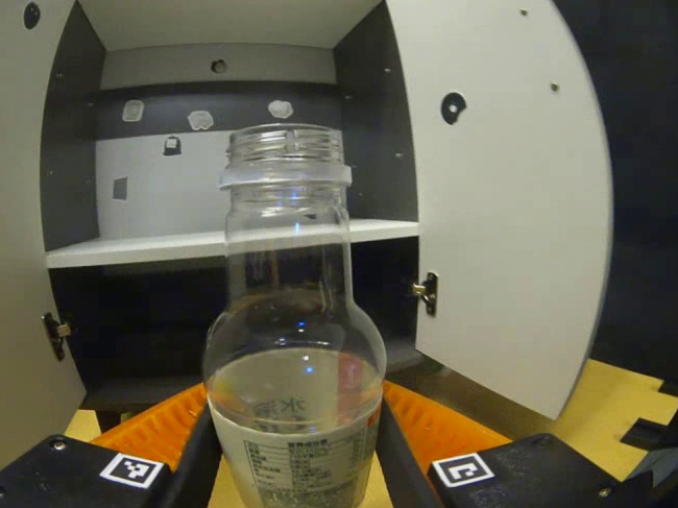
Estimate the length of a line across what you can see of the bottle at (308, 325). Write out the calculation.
Real span ≈ 5.5 cm
Edges: (212, 325), (374, 325)
Apparent span = 374 - 212 = 162 px
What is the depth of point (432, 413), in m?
0.104
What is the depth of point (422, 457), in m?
0.079
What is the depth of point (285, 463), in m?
0.086
